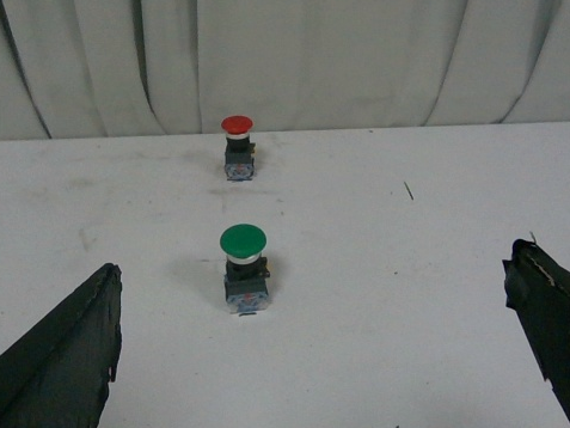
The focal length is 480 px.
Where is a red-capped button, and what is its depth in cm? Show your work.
Pixel: (237, 123)
Edges: (221, 125), (252, 125)
Size in pixels = 252 - 221 = 31 px
Real size ≈ 3.7 cm
Distance from the camera = focal length * real size / size in pixels = 480 * 3.7 / 31 = 57.3 cm
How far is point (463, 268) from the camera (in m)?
0.46
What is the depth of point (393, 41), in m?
0.63
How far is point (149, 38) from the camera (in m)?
0.60
